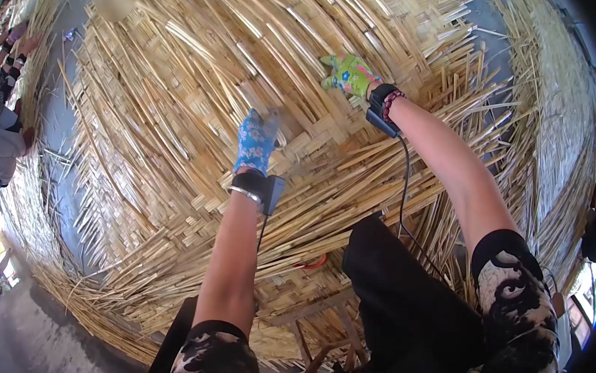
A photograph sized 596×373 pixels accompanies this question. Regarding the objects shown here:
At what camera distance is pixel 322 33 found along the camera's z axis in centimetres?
40.6

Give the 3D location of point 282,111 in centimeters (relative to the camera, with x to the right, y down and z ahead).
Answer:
(-3.0, -15.0, 43.9)

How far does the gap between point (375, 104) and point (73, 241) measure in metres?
1.218

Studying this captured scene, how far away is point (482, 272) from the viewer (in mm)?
144

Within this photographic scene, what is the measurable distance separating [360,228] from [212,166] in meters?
0.346

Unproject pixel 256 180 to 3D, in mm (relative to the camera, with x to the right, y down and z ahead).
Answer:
(-64, -10, 346)

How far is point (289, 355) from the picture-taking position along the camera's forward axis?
741mm

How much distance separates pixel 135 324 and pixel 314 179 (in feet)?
3.706

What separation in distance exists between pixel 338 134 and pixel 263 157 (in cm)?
18.5

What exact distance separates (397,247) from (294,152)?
0.271 meters

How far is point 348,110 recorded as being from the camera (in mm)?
441

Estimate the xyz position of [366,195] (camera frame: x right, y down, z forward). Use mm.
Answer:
(142, 18, 460)

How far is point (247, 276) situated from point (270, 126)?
23.6 centimetres

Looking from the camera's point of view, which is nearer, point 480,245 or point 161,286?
point 480,245

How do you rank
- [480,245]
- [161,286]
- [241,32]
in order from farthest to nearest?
[161,286]
[241,32]
[480,245]

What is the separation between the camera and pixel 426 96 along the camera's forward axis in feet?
1.405

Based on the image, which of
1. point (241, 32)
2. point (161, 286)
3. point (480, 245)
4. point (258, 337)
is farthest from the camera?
point (258, 337)

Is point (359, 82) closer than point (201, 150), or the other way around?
point (359, 82)

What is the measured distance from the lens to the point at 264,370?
800 millimetres

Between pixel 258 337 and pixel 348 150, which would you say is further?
pixel 258 337

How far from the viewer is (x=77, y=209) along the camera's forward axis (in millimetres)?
553

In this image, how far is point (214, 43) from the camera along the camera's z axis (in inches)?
16.28

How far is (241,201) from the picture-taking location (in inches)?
12.65
